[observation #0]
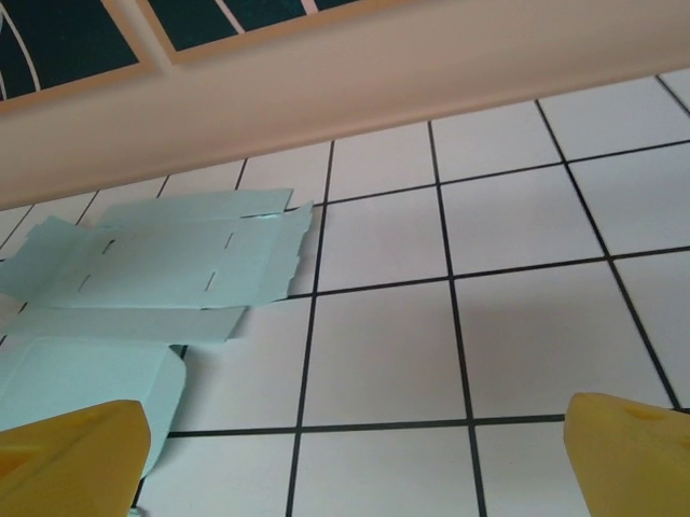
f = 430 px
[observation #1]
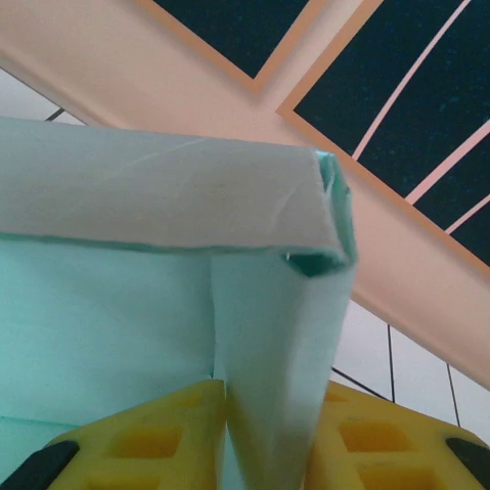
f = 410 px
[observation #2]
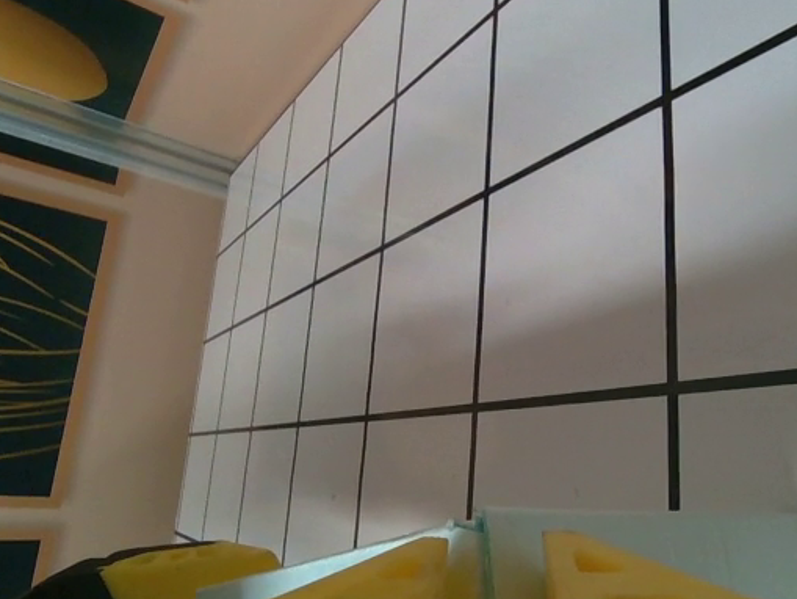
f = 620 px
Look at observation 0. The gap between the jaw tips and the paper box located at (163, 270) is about 337 millimetres.
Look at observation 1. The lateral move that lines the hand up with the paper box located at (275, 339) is 2 millimetres to the right.
